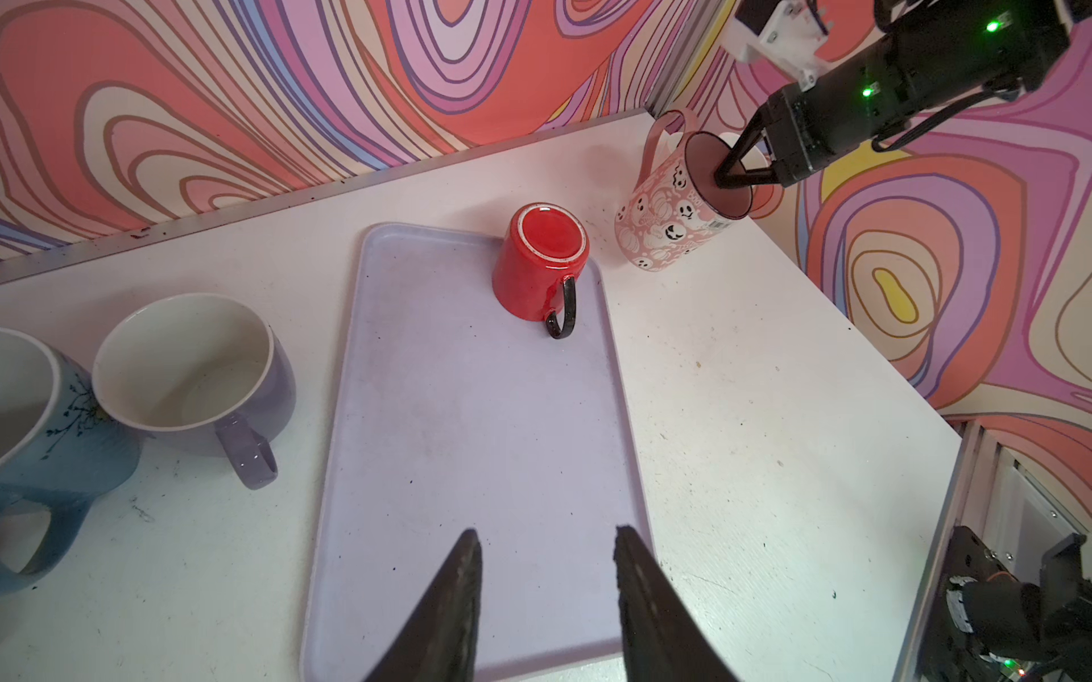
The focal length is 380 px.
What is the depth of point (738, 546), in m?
0.379
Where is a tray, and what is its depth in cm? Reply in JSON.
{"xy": [461, 414], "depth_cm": 35.1}
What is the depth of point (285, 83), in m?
0.354
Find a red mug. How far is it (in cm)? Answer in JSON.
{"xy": [535, 277], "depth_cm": 36.5}
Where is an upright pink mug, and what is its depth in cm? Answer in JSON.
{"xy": [661, 231], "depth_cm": 38.4}
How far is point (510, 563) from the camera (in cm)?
30.8
